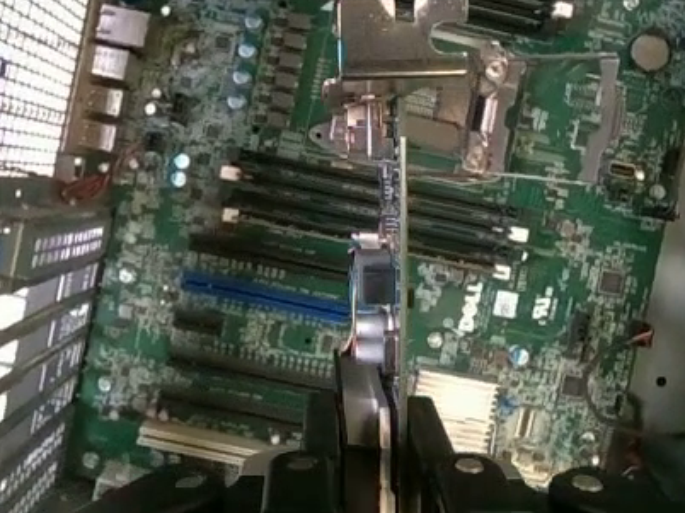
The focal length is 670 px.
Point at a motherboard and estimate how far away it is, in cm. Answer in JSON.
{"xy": [224, 312], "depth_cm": 34.9}
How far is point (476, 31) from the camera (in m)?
0.345
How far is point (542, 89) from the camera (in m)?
0.346
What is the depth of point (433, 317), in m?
0.350
